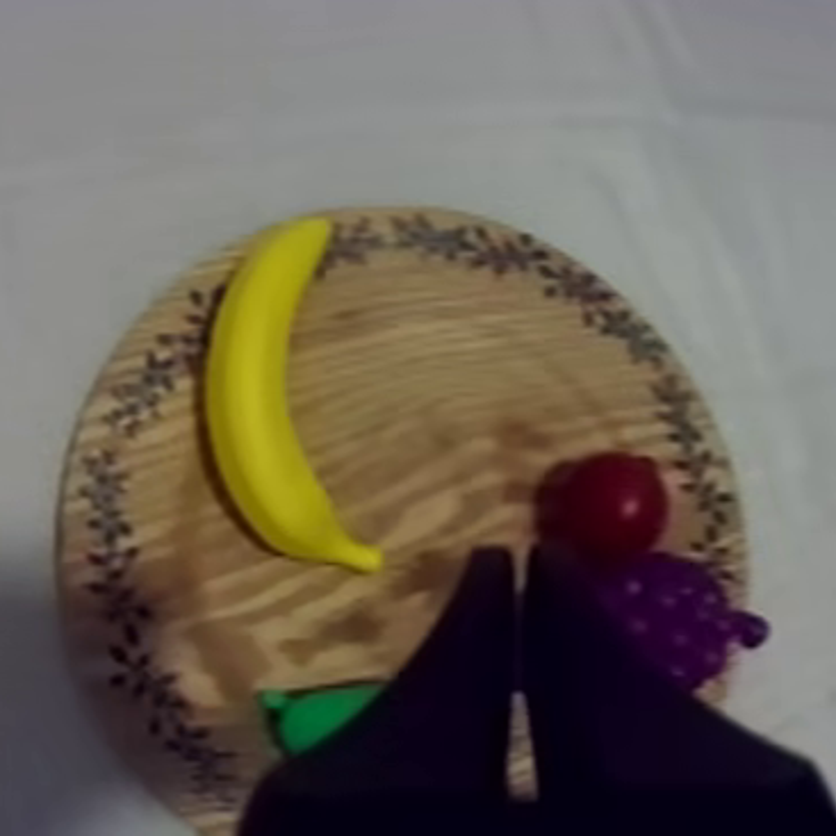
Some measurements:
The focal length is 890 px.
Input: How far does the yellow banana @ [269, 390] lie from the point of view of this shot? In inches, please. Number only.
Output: 13.6
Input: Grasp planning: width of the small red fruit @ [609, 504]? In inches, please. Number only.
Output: 1.8
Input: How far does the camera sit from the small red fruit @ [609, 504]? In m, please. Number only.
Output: 0.386
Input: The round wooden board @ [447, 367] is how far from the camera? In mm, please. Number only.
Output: 422
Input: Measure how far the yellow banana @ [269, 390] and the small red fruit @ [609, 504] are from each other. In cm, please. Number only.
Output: 15.4
